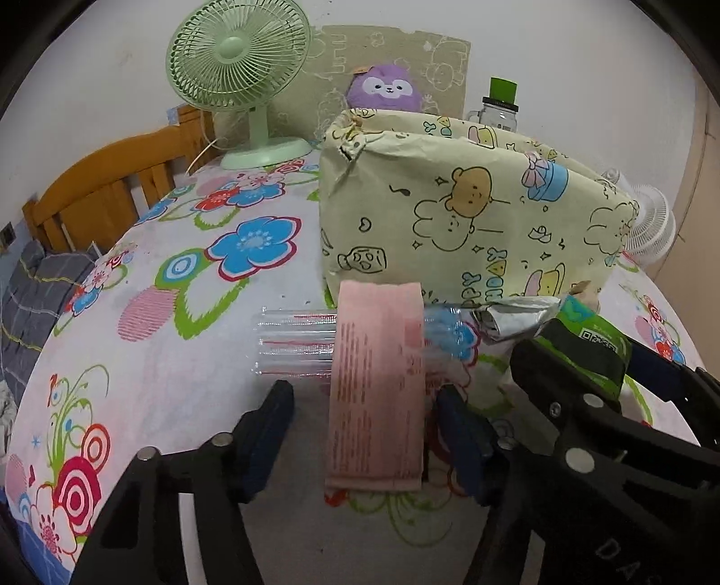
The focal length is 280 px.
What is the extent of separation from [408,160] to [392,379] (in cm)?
8.5

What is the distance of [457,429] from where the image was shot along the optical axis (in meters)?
0.09

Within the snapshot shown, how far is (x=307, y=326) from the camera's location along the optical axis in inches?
6.01

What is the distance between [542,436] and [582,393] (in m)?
0.06

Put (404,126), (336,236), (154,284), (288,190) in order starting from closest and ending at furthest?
(336,236)
(154,284)
(404,126)
(288,190)

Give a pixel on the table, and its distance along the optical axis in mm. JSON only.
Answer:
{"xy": [189, 405], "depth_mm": 114}

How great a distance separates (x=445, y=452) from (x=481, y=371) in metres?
0.05

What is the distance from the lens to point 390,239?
12.0 centimetres

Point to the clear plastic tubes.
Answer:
[297, 342]

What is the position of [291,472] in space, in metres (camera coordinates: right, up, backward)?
(-0.029, -0.065, -0.098)

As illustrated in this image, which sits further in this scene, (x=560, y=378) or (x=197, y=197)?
(x=197, y=197)

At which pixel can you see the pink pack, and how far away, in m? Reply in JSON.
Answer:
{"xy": [376, 387], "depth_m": 0.105}

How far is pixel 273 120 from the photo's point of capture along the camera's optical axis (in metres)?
0.47

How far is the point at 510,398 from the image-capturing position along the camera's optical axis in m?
0.12

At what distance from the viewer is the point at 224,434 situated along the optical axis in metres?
0.08

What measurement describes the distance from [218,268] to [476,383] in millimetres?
191

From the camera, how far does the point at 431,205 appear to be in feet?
0.36

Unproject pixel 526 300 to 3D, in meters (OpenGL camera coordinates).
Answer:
(0.100, 0.008, -0.148)

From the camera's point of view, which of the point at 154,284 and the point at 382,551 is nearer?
the point at 382,551

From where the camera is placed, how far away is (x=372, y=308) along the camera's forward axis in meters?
0.12
